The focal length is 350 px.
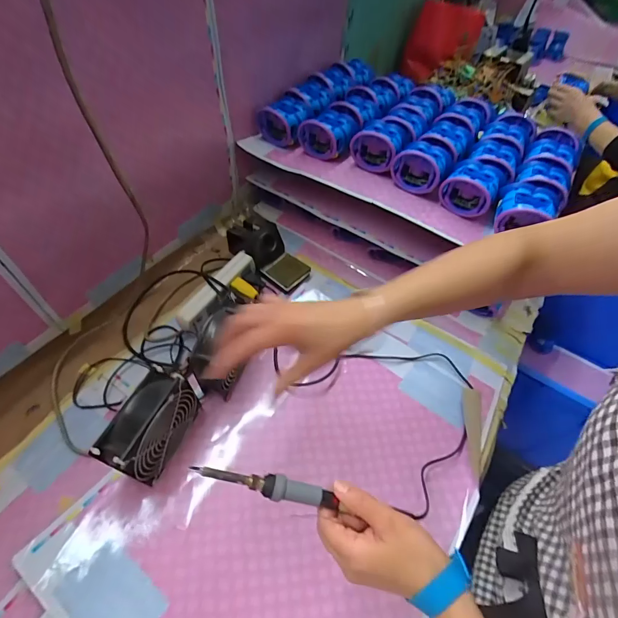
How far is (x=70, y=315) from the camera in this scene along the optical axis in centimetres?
53.5

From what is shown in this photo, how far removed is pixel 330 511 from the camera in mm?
320

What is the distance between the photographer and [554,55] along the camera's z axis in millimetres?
1505

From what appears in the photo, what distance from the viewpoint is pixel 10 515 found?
0.43 m

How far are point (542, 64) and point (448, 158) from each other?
4.396 ft

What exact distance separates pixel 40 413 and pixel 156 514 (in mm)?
230

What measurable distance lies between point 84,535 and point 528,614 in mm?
474

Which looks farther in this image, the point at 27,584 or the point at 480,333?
the point at 480,333

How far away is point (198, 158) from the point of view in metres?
0.60

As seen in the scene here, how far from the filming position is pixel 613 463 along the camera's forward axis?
0.657ft

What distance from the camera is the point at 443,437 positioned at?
1.671 feet

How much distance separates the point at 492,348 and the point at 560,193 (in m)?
0.27

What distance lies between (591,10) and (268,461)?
2.77 metres

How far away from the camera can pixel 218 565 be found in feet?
1.36

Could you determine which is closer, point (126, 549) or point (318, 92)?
point (126, 549)

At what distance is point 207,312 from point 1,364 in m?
0.29

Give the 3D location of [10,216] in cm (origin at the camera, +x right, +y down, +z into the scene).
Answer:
(-33.4, -10.3, 39.0)

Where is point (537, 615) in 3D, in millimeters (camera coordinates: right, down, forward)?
(195, 262, 297)

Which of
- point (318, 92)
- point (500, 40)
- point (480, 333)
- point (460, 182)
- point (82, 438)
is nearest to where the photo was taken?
point (82, 438)

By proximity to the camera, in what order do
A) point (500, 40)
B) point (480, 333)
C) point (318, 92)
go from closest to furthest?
point (480, 333) < point (318, 92) < point (500, 40)

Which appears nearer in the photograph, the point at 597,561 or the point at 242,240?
the point at 597,561

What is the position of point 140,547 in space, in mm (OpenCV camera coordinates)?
(-203, 288, 420)

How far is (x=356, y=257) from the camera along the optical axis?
70.6cm
